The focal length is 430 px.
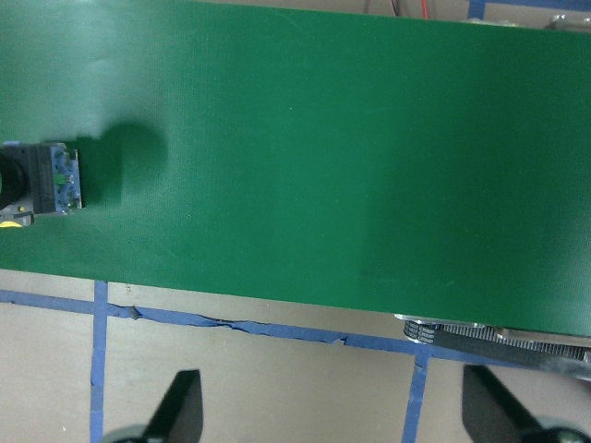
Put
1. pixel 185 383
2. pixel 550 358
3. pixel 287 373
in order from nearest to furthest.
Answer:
pixel 185 383 < pixel 550 358 < pixel 287 373

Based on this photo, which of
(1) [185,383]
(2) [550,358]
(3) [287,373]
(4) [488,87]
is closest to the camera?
(1) [185,383]

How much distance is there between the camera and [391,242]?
0.742ft

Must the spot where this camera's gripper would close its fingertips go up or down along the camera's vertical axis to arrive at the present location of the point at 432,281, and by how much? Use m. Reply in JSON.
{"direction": "up", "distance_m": 0.026}

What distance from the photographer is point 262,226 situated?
0.751ft

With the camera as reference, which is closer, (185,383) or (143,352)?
(185,383)

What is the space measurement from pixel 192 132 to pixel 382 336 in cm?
19.3

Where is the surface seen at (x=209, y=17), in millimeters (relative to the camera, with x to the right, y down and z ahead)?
(-44, -103, 215)

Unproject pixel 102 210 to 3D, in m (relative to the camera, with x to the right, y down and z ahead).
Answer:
(-0.106, -0.006, 0.233)

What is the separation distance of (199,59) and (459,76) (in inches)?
5.16

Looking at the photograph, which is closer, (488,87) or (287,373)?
(488,87)

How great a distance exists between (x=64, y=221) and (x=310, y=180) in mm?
137

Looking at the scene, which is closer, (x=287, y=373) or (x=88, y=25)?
(x=88, y=25)

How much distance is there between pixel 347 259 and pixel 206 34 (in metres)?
0.137

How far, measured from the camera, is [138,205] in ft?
0.760

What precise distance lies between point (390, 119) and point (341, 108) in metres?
0.026

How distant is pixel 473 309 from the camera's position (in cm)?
22.7

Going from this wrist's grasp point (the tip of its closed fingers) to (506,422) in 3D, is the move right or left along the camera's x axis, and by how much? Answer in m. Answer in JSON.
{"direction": "right", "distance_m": 0.044}

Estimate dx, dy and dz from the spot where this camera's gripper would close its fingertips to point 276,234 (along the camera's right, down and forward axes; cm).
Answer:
(-2.3, -5.1, 6.9)

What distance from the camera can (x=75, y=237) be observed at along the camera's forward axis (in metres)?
0.235

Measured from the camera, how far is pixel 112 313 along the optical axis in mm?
320

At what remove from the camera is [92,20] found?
0.723 ft

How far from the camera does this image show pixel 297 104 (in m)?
0.221

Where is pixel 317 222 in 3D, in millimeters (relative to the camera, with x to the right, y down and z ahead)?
(10, 1, 227)

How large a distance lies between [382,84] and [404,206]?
0.063 metres

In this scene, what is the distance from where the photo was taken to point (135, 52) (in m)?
0.222

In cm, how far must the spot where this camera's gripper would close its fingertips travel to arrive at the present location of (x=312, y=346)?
15.7
